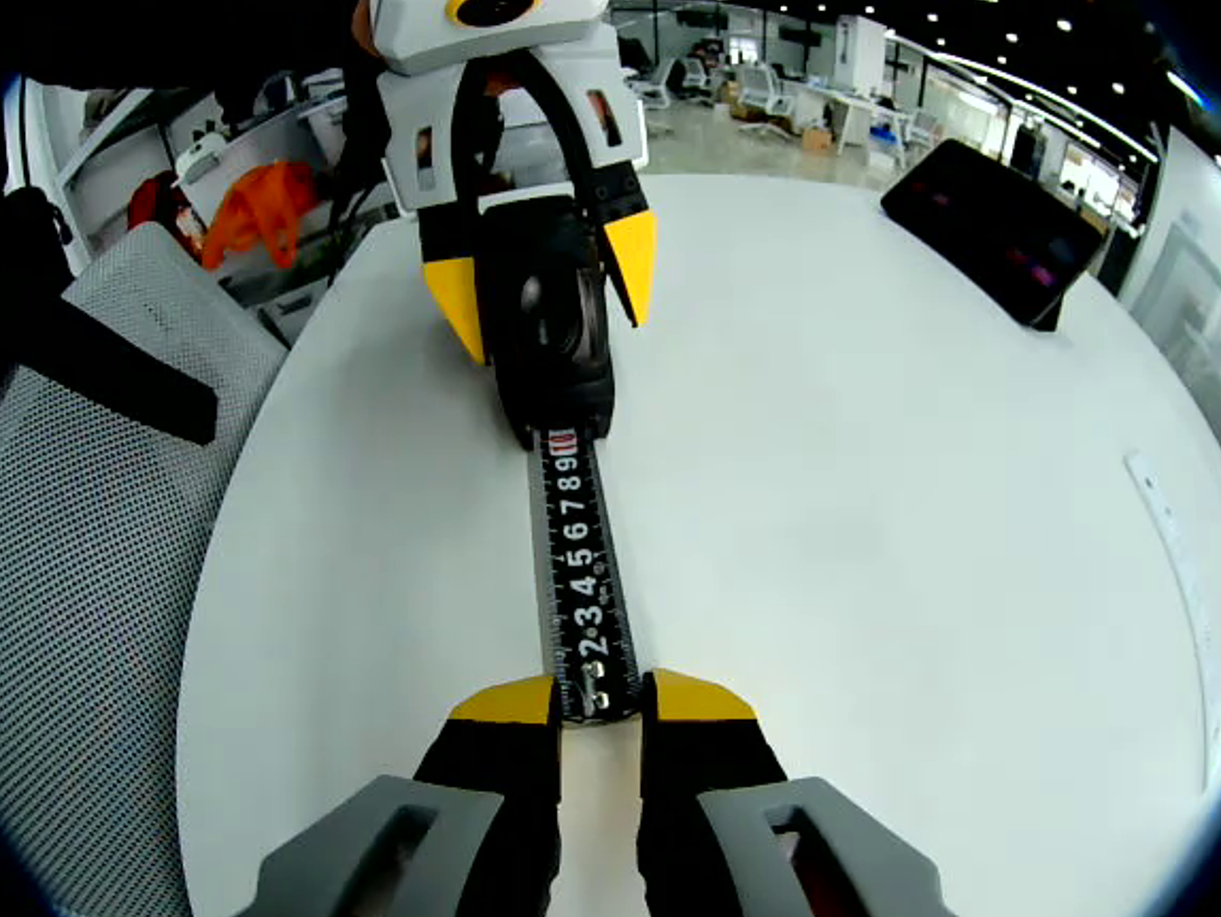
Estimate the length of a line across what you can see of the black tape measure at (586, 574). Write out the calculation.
Physical size ≈ 2.5 cm
Edge pixels: (540, 583), (617, 568)
Size in pixels = sqrt((617 - 540)^2 + (583 - 568)^2) = 78 px
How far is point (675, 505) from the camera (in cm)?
16.8
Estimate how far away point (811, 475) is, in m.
0.172
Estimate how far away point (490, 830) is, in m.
0.045
